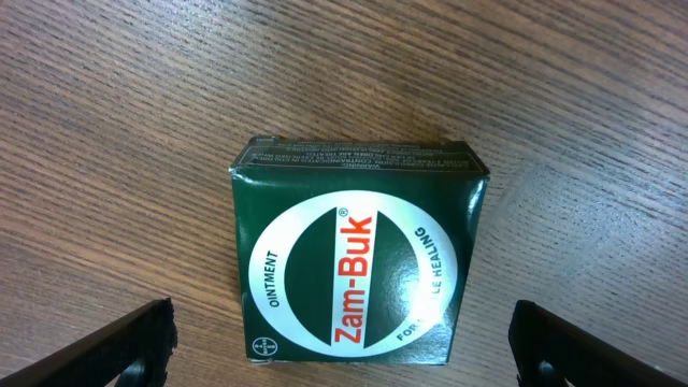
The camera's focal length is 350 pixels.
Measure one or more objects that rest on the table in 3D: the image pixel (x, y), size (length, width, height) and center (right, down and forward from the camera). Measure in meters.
green ointment box: [356, 252], [0.064, 0.061, 0.028], [0.003, 0.017, 0.107] m

